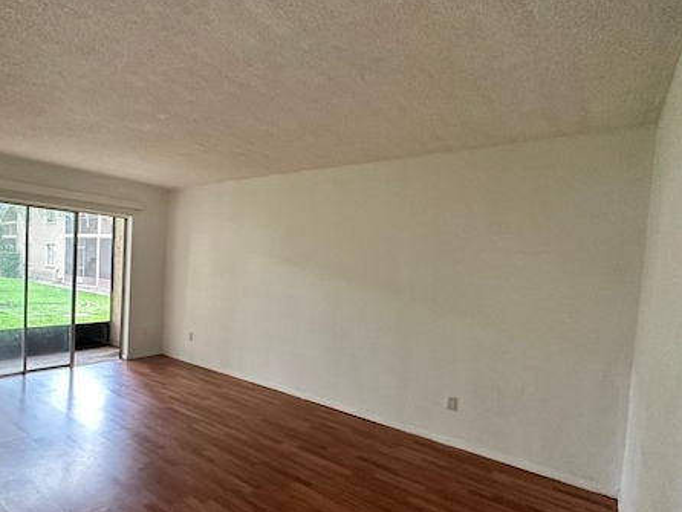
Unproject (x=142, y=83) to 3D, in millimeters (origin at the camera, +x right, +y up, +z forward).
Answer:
(-1195, 1025, 2398)

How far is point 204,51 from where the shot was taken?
6.78 feet

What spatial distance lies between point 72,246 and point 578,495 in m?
5.61

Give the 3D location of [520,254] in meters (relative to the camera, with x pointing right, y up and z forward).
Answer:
(1.35, -0.01, 3.47)

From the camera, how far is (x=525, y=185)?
3.50 metres

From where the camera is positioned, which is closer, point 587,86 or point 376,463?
point 587,86

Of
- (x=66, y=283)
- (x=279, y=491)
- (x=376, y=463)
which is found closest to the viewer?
(x=279, y=491)

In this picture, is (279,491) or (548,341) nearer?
(279,491)

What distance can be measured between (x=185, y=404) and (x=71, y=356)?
215 centimetres

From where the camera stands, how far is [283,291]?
15.6ft

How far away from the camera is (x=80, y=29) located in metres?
1.85

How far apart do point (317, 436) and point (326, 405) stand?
2.71 ft

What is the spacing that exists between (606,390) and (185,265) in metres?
4.95

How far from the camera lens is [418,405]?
12.5ft

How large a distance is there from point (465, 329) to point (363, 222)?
4.62 feet

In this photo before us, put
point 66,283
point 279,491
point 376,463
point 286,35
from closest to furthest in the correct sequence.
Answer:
point 286,35 < point 279,491 < point 376,463 < point 66,283

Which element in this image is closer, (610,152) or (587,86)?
(587,86)

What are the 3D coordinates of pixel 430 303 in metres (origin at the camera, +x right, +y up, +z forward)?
(0.76, -0.44, 3.83)

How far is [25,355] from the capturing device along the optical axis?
442 cm

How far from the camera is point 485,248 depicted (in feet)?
11.9

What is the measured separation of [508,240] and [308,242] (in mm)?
2004

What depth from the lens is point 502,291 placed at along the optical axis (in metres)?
3.53

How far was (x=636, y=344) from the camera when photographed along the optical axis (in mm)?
2928
